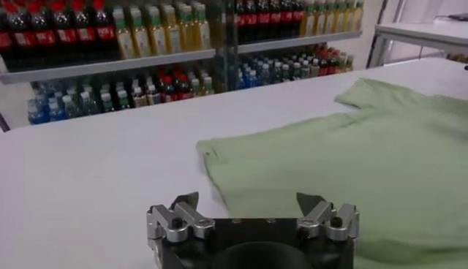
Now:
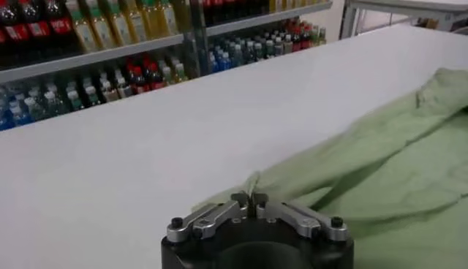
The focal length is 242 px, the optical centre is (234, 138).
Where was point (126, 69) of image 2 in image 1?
[157, 77]
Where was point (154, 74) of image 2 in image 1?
[183, 85]
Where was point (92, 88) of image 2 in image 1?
[124, 92]
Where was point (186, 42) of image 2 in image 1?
[217, 57]
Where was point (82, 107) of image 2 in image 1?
[112, 109]
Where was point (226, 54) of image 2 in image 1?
[253, 72]
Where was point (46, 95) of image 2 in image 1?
[82, 94]
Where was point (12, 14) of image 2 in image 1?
[65, 20]
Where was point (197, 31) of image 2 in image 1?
[229, 48]
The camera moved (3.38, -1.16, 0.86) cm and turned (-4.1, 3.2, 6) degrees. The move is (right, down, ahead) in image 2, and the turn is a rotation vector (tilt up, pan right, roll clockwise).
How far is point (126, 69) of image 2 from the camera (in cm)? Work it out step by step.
In image 1: (157, 77)
Lens distortion: small
Corrected for the turn = (157, 77) rotated by (4.1, -3.2, -6) degrees = (133, 66)
Parallax in x = 133 - 126 = 7 px, too small to triangulate
Estimated depth ~ 119.4 cm
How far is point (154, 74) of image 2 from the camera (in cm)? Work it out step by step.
In image 1: (183, 85)
Lens distortion: small
Corrected for the turn = (183, 85) rotated by (4.1, -3.2, -6) degrees = (161, 72)
Parallax in x = 161 - 154 = 7 px, too small to triangulate
Estimated depth ~ 118.3 cm
